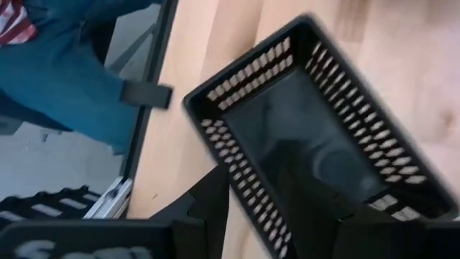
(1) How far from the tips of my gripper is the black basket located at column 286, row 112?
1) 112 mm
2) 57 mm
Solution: 1
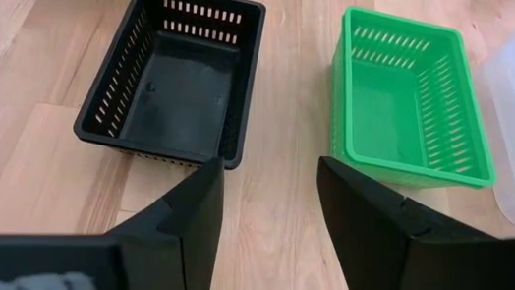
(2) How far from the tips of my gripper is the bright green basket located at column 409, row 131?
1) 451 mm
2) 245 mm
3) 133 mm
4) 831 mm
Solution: 2
